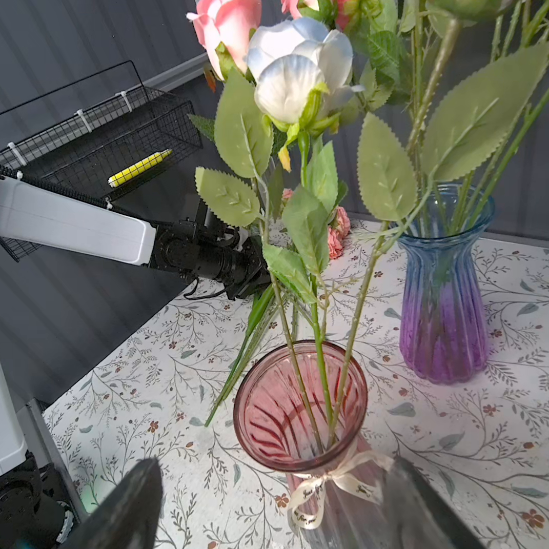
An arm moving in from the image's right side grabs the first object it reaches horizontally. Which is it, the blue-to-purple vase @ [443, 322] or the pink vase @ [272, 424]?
the blue-to-purple vase
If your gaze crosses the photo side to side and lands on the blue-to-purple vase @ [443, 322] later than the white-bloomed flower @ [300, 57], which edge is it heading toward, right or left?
right
